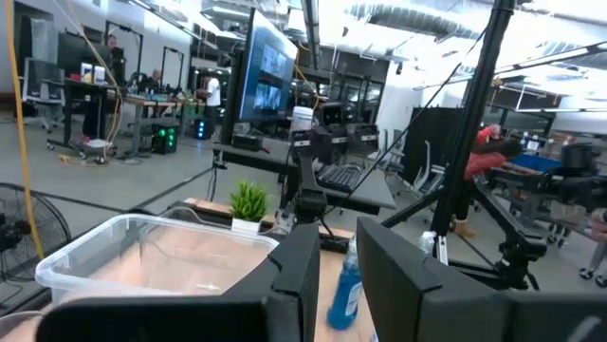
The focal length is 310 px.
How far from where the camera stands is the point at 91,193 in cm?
308.0

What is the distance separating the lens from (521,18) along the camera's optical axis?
3859 mm

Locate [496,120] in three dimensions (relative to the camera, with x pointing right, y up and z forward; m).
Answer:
(3.268, 0.919, 5.222)

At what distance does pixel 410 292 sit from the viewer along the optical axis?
0.205 feet

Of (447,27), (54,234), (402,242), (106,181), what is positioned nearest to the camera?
(402,242)

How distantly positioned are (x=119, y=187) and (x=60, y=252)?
11.501ft

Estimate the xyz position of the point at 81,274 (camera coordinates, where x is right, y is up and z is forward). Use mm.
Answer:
(-284, -126, 383)

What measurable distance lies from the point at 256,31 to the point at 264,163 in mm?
520

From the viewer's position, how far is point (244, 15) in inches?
203.83

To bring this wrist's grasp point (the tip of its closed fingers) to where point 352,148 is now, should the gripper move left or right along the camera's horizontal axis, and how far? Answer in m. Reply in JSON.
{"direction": "right", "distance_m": 0.089}

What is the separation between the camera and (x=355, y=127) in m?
0.653

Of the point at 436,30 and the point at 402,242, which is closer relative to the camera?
the point at 402,242

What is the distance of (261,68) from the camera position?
1.337 metres

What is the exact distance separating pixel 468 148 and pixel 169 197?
10.732ft

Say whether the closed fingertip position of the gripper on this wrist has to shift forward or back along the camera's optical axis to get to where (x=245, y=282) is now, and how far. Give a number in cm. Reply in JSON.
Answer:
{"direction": "back", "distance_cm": 4.6}

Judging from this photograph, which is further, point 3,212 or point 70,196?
point 70,196

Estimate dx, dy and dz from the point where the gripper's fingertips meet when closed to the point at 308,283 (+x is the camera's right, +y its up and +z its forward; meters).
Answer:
(-0.009, -0.006, -0.040)

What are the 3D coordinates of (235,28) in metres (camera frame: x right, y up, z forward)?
(-1.244, 2.577, 5.406)

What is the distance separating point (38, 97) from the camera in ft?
15.272

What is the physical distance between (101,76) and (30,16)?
4.503ft

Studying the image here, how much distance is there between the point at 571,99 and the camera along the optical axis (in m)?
4.826

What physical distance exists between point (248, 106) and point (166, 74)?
4815 millimetres

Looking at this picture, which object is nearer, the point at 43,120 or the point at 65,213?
the point at 65,213

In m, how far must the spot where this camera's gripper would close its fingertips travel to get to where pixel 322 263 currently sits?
0.691

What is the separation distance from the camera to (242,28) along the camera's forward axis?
540.6 centimetres

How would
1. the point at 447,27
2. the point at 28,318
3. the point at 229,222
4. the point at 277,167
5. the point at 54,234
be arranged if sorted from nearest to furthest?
1. the point at 28,318
2. the point at 229,222
3. the point at 277,167
4. the point at 54,234
5. the point at 447,27

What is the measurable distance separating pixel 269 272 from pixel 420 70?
5.763 meters
